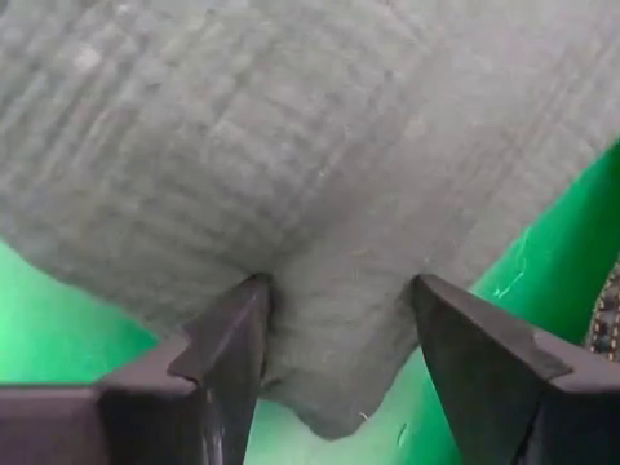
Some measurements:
(1) Relative to the camera, is the spot at pixel (x=257, y=322) farther off than the spot at pixel (x=585, y=363)?
Solution: yep
(2) Depth to the spot at pixel (x=106, y=75), please. [inches]
Solution: 3.3 inches
(3) How far into the scene is the spot at pixel (x=286, y=116), counting from the camera in inches?
Solution: 3.7 inches
